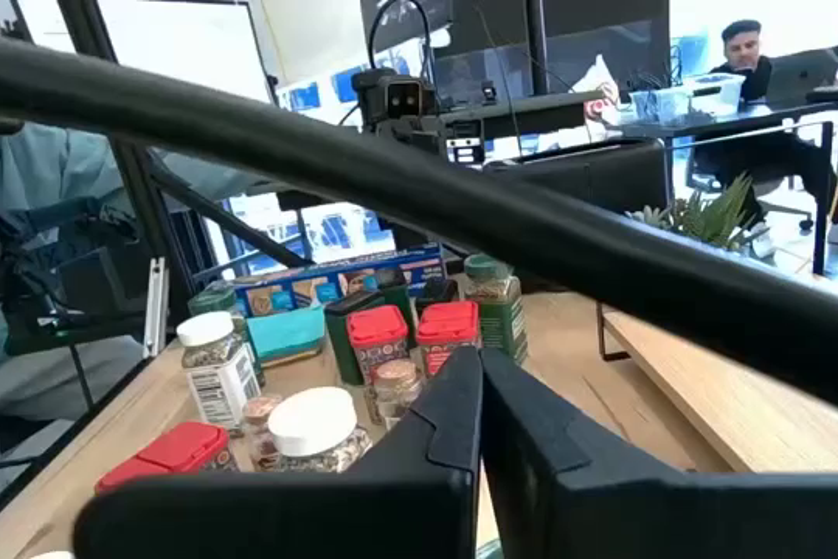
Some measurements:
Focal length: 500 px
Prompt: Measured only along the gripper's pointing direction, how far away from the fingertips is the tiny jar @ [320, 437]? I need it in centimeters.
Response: Close to 11.1 cm.

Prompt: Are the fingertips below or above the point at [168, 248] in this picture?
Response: The fingertips appear below the point at [168, 248] in the picture.

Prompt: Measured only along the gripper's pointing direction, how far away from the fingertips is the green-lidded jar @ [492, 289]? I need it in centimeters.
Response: Close to 32.3 cm.

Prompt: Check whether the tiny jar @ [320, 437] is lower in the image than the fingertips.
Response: Yes.

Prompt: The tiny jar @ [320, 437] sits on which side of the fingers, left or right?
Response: Looks like left.

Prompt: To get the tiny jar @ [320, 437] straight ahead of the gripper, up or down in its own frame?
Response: To aim directly at the tiny jar @ [320, 437], the end effector must shift, in its own frame, down.

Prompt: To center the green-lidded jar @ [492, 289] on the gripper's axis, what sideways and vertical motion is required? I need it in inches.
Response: Move the gripper 1.8 in to the right and 4.3 in down.

